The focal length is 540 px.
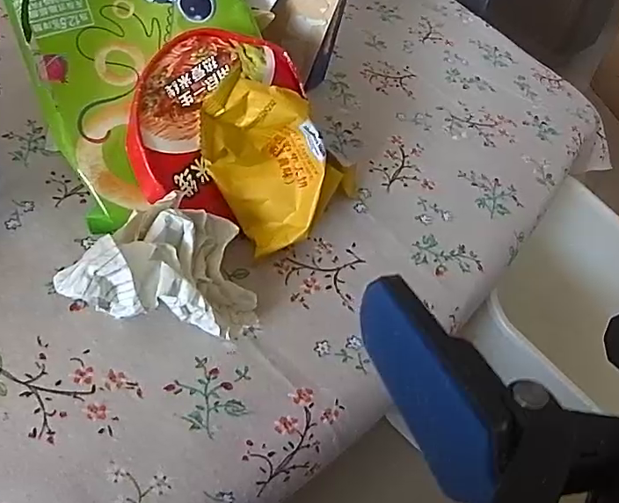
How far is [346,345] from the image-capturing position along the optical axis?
0.298 m

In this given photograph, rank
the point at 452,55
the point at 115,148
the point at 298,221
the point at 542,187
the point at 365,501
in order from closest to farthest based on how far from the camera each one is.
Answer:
the point at 115,148
the point at 298,221
the point at 542,187
the point at 452,55
the point at 365,501

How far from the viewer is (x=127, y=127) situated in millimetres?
277

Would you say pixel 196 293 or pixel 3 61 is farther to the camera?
pixel 3 61

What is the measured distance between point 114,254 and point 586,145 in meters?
0.505

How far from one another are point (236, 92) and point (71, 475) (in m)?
0.205

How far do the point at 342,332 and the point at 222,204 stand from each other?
10.0cm

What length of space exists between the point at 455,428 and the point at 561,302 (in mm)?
529

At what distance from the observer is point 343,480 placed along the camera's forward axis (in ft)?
1.865

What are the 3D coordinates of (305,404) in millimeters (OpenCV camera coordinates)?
(2, 79, 272)

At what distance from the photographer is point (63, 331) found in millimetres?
254

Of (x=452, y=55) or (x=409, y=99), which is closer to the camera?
(x=409, y=99)

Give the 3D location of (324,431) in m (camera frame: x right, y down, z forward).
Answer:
(0.013, 0.092, 0.268)

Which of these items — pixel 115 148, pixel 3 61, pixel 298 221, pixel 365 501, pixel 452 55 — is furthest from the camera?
pixel 365 501

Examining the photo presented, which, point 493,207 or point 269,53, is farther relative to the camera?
point 493,207

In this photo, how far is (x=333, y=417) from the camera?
0.896 ft

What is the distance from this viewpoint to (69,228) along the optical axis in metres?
0.287

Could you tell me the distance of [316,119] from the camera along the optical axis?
0.397 meters

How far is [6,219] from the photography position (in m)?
0.276

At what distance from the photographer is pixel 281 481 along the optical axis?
252mm

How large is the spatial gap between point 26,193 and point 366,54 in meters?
0.318

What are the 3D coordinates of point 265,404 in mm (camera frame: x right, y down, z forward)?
(-18, 77, 267)

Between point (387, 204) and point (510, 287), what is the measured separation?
22.7cm
